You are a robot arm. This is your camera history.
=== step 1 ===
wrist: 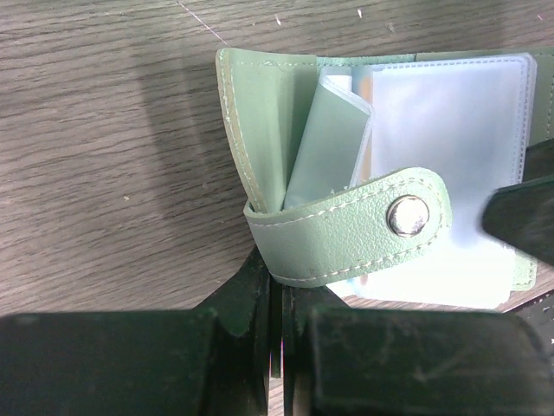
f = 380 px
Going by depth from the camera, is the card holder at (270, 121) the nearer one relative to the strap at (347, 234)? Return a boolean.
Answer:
False
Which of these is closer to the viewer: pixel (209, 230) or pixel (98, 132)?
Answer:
Pixel (98, 132)
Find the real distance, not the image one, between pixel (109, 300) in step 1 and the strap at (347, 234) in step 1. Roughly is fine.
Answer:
98 millimetres
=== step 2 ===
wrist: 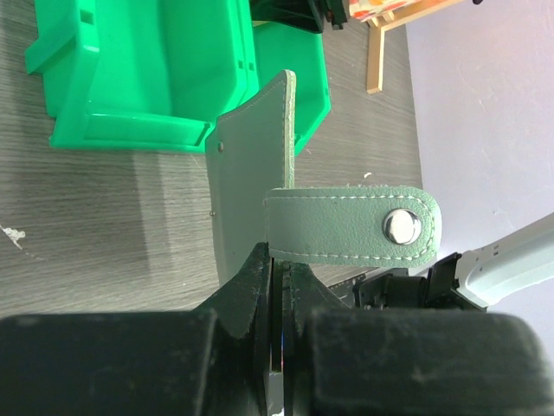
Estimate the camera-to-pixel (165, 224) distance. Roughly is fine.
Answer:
305 millimetres
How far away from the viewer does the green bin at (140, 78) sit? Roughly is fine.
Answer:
296 millimetres
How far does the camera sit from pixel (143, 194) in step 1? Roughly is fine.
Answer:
134 millimetres
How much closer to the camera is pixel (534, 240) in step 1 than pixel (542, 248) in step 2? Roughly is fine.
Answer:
304 millimetres
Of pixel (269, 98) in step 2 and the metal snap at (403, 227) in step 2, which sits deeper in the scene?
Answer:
Pixel (269, 98) in step 2
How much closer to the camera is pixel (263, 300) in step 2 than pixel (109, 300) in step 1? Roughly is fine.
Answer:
49 millimetres
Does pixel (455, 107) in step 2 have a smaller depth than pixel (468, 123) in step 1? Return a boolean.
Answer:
False
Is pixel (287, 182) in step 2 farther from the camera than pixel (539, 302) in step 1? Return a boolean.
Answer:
False
